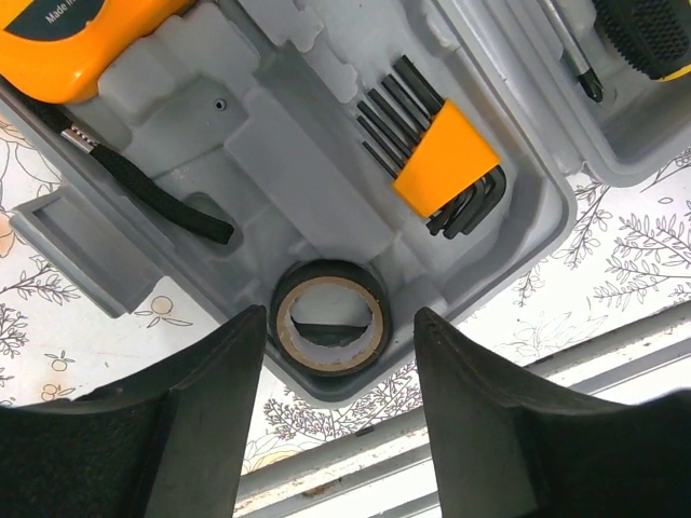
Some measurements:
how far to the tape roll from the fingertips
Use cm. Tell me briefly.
Distance is 2.0 cm.
